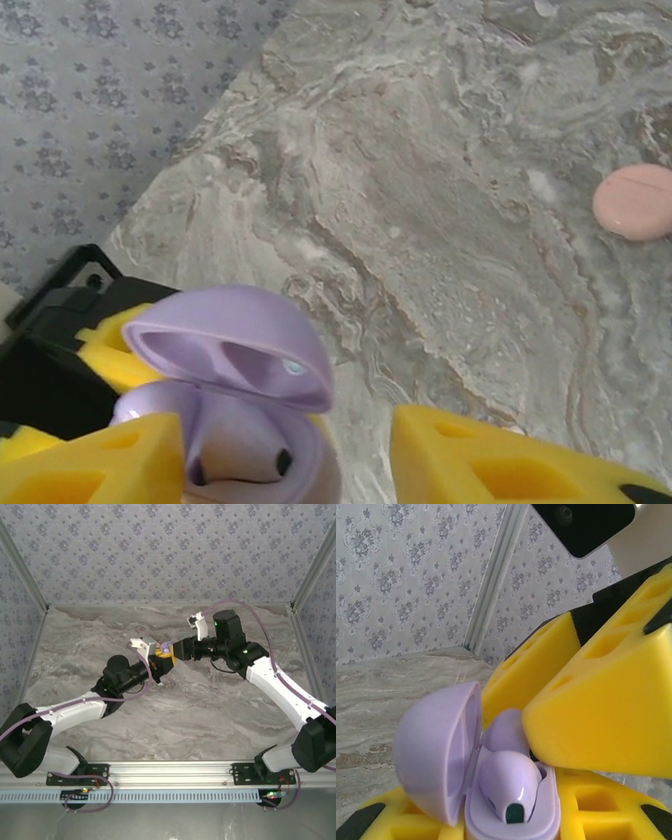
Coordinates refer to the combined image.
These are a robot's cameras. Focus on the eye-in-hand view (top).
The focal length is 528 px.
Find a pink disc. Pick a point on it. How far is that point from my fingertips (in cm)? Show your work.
Where the fingertips would meet: at (287, 432), depth ≈ 9.4 cm
Pink disc: at (644, 199), depth ≈ 31.2 cm
Ahead = object depth - fingertip depth = 31.2 - 9.4 = 21.8 cm
Right of the fingertips ≈ 21.6 cm
Down from the fingertips ≈ -5.5 cm
Distance = √(ahead² + right² + down²) = √(21.8² + 21.6² + (-5.5)²) = 31.2 cm
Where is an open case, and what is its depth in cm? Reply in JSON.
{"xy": [252, 448], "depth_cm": 9.6}
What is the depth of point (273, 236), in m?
0.511
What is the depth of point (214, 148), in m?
0.641
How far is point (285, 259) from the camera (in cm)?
48.5
